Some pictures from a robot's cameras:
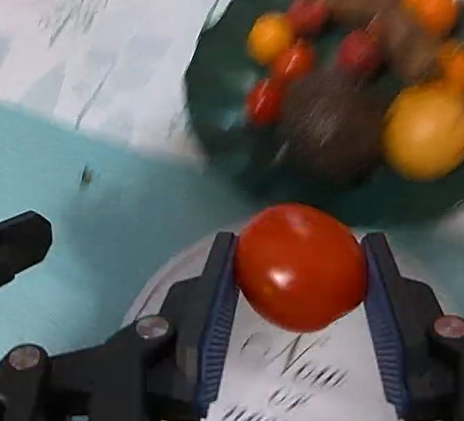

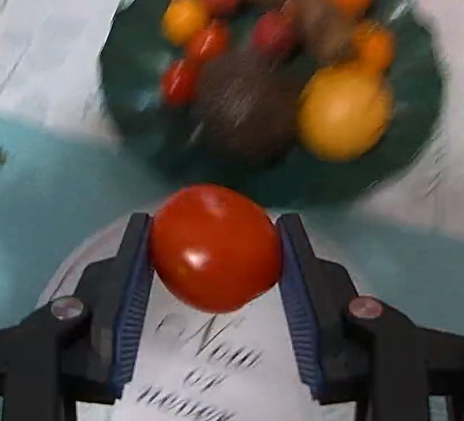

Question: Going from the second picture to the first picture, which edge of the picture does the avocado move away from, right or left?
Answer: left

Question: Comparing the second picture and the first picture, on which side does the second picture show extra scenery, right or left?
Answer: right

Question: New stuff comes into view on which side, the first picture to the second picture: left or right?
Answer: right

